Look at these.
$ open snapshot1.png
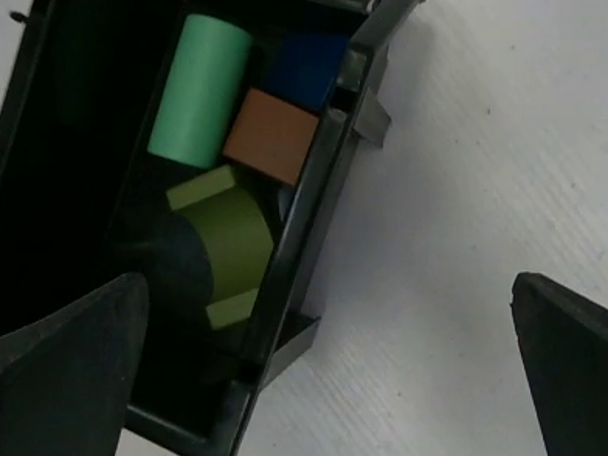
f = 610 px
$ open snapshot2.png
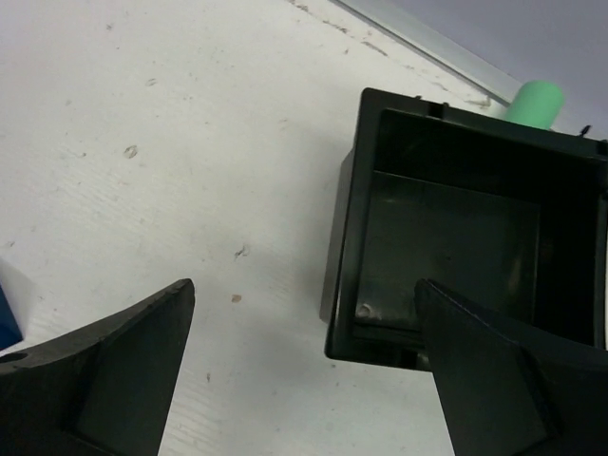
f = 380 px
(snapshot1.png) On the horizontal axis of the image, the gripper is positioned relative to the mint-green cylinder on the right.
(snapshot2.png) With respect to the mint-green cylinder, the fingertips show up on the left side of the frame.
